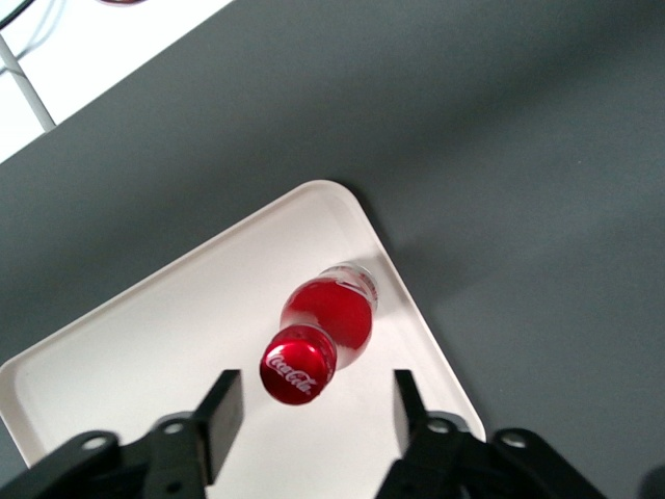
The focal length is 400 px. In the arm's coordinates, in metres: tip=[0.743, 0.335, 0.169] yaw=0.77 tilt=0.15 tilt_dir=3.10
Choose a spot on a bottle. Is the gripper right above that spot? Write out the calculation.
Bottle: pixel (333, 317)
Spot straight below the gripper: (313, 384)
Offset right in the picture ~ 0.002 m
Offset up in the picture ~ 0.016 m
Picture right, in the arm's axes = (cos(yaw), sin(yaw)) = (cos(0.77), sin(0.77)) = (0.718, 0.696)
Picture up, in the arm's axes = (-sin(yaw), cos(yaw)) = (-0.696, 0.718)
Move = offset right * picture right + offset up * picture up = 0.002 * (0.718, 0.696) + 0.016 * (-0.696, 0.718) = (-0.010, 0.013) m
Target = tip + move = (0.743, 0.335) + (-0.010, 0.013) = (0.733, 0.348) m
Length of the move = sqrt((-0.010)**2 + 0.013**2) = 0.016 m
Lined up (within 0.02 m)? 0.016 < 0.02, so yes
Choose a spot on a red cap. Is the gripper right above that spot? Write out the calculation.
Red cap: pixel (298, 364)
Spot straight below the gripper: (313, 384)
Offset right in the picture ~ -0.006 m
Offset up in the picture ~ 0.008 m
Picture right, in the arm's axes = (cos(yaw), sin(yaw)) = (cos(0.77), sin(0.77)) = (0.718, 0.696)
Picture up, in the arm's axes = (-sin(yaw), cos(yaw)) = (-0.696, 0.718)
Move = offset right * picture right + offset up * picture up = -0.006 * (0.718, 0.696) + 0.008 * (-0.696, 0.718) = (-0.010, 0.002) m
Target = tip + move = (0.743, 0.335) + (-0.010, 0.002) = (0.733, 0.337) m
Length of the move = sqrt((-0.010)**2 + 0.002**2) = 0.010 m
Lined up (within 0.02 m)? 0.010 < 0.02, so yes
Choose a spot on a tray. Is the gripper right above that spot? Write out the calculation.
Tray: pixel (156, 343)
Spot straight below the gripper: (313, 384)
Offset right in the picture ~ -0.168 m
Offset up in the picture ~ -0.028 m (measured parallel to the ground, though from here the point appears above the landing spot)
Picture right, in the arm's axes = (cos(yaw), sin(yaw)) = (cos(0.77), sin(0.77)) = (0.718, 0.696)
Picture up, in the arm's axes = (-sin(yaw), cos(yaw)) = (-0.696, 0.718)
Move = offset right * picture right + offset up * picture up = -0.168 * (0.718, 0.696) + (-0.028) * (-0.696, 0.718) = (-0.101, -0.137) m
Target = tip + move = (0.743, 0.335) + (-0.101, -0.137) = (0.642, 0.198) m
Length of the move = sqrt((-0.101)**2 + (-0.137)**2) = 0.170 m
Lined up (within 0.02 m)? 0.170 >= 0.02, so no
